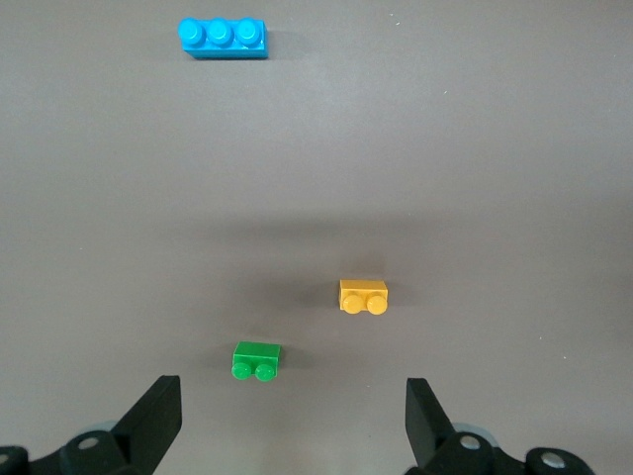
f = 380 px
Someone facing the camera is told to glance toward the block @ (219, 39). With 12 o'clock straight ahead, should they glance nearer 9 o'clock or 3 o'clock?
3 o'clock
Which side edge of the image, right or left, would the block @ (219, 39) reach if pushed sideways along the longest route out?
right
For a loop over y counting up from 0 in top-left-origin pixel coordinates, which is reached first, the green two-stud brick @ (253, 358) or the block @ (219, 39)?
the block
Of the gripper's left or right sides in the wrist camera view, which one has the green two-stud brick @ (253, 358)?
left
